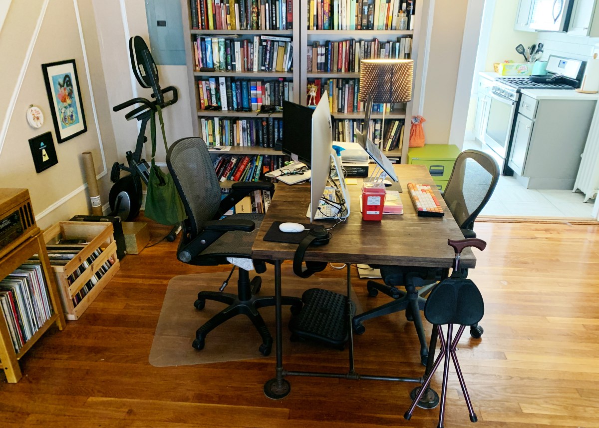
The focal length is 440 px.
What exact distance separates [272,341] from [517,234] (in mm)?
2389

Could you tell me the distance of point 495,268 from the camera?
3193 millimetres

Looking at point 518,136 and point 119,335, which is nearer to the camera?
point 119,335

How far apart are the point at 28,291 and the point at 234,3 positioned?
8.11 feet

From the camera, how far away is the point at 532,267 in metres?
3.22

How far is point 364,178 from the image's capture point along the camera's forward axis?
2721 millimetres

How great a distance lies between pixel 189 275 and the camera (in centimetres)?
314

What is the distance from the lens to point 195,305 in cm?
276

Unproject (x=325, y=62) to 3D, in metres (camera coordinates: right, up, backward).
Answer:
(0.21, 1.21, -3.54)

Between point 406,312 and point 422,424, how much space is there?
0.76m

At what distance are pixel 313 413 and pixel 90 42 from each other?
3.21 meters

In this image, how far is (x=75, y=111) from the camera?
329 cm

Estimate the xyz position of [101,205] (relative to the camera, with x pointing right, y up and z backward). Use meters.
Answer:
(-1.59, 0.07, -3.53)

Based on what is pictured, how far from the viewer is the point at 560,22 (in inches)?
175

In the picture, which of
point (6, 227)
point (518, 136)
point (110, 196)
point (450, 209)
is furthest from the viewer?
point (518, 136)

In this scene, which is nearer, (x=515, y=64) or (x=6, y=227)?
(x=6, y=227)

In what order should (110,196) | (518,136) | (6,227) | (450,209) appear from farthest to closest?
(518,136) → (110,196) → (450,209) → (6,227)

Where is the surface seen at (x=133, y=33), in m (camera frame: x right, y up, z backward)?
(-1.38, 1.50, -3.68)

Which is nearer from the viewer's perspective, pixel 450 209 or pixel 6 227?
pixel 6 227

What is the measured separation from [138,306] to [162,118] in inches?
65.3

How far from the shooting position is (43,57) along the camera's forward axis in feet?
9.55

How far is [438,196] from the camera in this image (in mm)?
2365

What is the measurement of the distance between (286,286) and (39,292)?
4.81 feet
